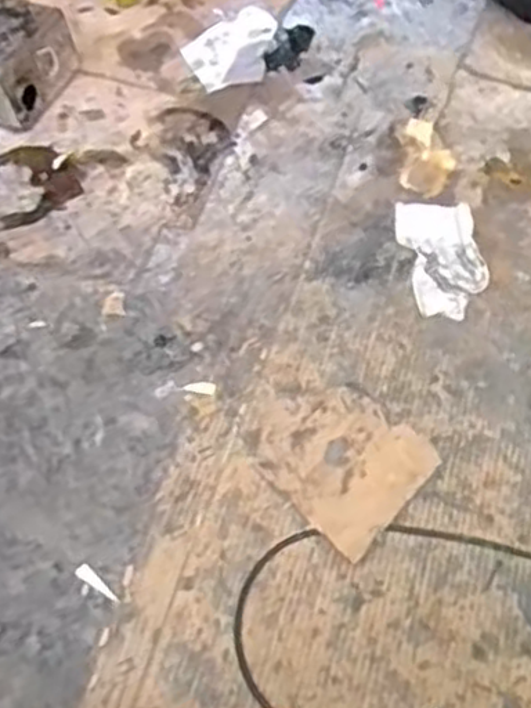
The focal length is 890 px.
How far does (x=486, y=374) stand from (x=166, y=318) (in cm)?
39.9

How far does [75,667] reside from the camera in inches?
35.30

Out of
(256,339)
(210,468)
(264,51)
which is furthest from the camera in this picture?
(264,51)

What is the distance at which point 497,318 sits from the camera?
1.078 m

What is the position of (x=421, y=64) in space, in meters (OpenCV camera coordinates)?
(0.248, -0.461, 1.371)

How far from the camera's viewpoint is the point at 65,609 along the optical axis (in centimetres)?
92.8

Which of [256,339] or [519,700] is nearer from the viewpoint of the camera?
[519,700]

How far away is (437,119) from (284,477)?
2.021ft

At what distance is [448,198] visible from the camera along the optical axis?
120.6 cm

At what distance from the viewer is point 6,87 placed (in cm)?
129.4

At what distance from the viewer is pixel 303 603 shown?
901 millimetres

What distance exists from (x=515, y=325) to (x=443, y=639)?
39.7 centimetres

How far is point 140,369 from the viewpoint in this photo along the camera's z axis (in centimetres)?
108.6

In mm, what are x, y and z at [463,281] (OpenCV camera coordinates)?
(257, -94, 1118)

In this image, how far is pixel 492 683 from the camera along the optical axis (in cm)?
84.2

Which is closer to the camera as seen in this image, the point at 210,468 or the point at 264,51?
the point at 210,468

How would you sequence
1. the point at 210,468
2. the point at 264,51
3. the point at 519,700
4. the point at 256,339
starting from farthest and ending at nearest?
the point at 264,51 → the point at 256,339 → the point at 210,468 → the point at 519,700

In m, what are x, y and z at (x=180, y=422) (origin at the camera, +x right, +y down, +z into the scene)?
(-0.093, 0.077, 1.036)

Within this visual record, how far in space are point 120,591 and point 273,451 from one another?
0.694ft

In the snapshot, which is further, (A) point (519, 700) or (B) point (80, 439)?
(B) point (80, 439)

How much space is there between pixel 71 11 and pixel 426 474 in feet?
3.251

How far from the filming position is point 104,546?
96.0cm

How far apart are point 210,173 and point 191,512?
1.691 ft
